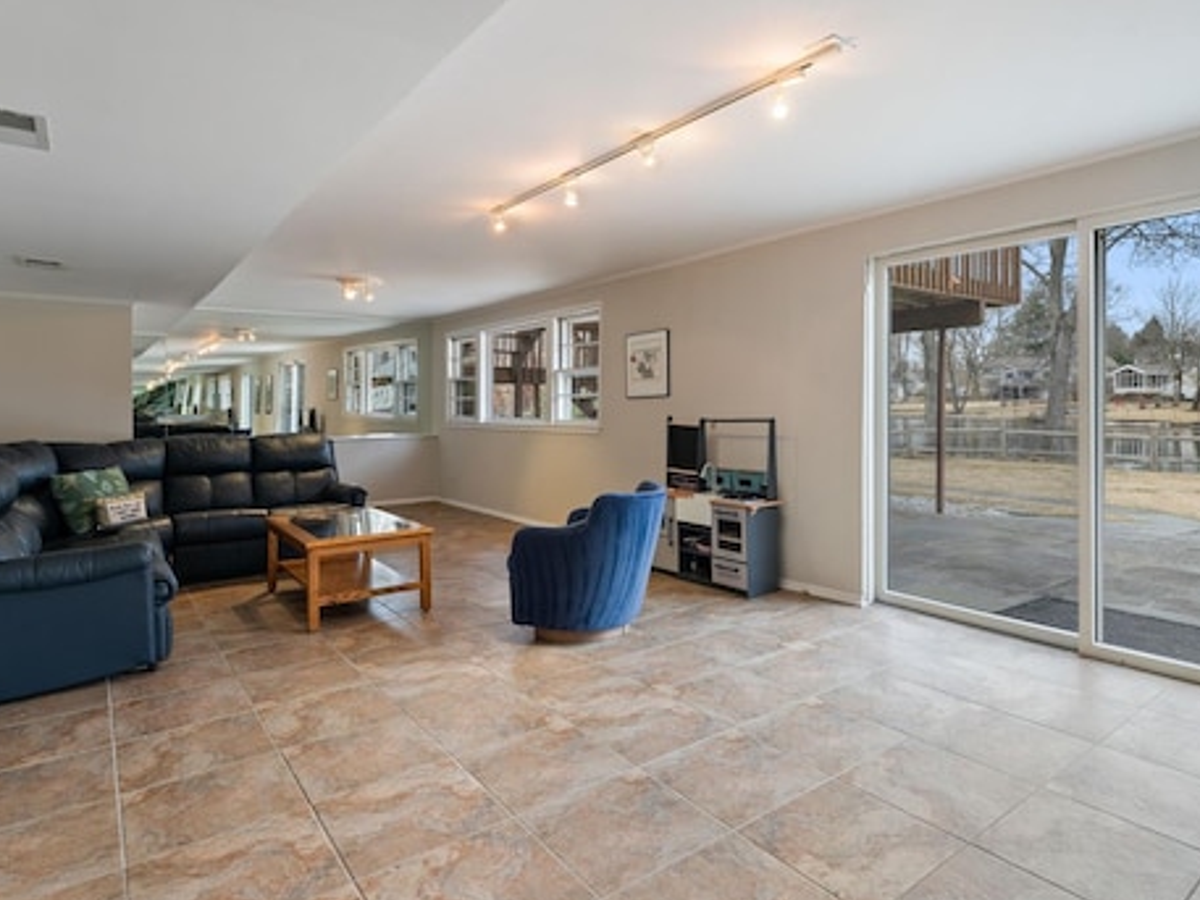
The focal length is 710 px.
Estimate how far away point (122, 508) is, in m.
4.707
